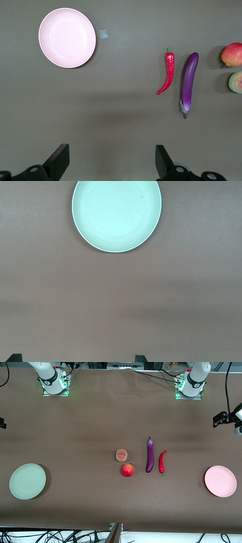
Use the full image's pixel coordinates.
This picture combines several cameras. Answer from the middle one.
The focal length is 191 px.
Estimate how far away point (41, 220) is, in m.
0.516
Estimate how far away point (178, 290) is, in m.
0.543
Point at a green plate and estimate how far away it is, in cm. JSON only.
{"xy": [116, 209], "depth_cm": 49.9}
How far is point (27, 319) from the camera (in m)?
0.591
